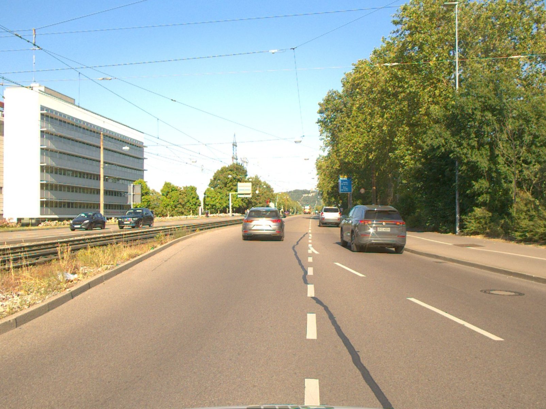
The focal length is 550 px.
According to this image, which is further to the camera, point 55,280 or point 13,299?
point 55,280

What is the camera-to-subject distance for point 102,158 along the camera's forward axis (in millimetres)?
72969

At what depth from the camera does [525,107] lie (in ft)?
88.0

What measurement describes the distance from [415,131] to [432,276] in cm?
2266

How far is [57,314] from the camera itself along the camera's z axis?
7508 millimetres

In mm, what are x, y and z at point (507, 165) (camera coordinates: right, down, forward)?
(11417, -1822, 27043)

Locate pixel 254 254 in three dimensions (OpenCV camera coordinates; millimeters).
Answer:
(-587, 1519, 17734)

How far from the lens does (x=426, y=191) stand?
3597 centimetres

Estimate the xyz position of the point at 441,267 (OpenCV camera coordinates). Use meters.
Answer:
(4.45, 1.60, 14.66)

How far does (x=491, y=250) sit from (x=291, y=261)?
7341 millimetres

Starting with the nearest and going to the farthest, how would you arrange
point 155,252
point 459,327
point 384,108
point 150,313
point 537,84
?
point 459,327
point 150,313
point 155,252
point 537,84
point 384,108

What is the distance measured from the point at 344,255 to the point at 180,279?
7.92 metres

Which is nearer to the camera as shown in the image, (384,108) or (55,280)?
(55,280)

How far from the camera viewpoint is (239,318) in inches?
294

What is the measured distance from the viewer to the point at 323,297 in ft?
30.6

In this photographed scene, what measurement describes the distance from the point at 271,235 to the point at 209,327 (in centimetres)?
1628

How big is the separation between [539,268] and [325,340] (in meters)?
9.33

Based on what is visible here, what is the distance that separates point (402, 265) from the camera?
14.9m

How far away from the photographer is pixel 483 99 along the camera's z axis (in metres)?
26.3

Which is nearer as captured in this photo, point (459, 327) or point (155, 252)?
point (459, 327)

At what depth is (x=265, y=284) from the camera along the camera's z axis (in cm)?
1076

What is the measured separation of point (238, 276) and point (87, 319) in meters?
4.91

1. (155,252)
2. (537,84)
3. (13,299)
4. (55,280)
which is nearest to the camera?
(13,299)
